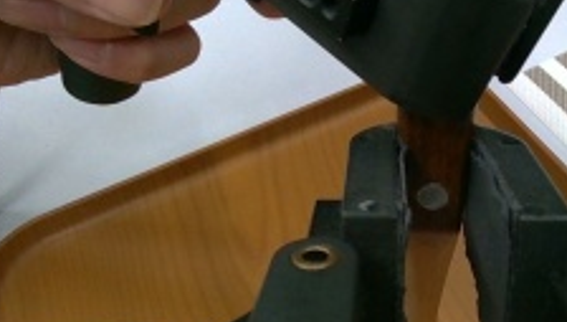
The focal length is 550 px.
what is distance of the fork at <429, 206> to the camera 0.089 m
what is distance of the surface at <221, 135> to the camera 0.327 m
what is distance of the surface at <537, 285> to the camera 0.070 m
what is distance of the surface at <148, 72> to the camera 0.180 m
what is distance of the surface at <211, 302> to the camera 0.253 m
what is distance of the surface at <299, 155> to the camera 0.297 m
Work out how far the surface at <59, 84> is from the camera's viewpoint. 0.398 m
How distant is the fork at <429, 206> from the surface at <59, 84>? 0.358 m
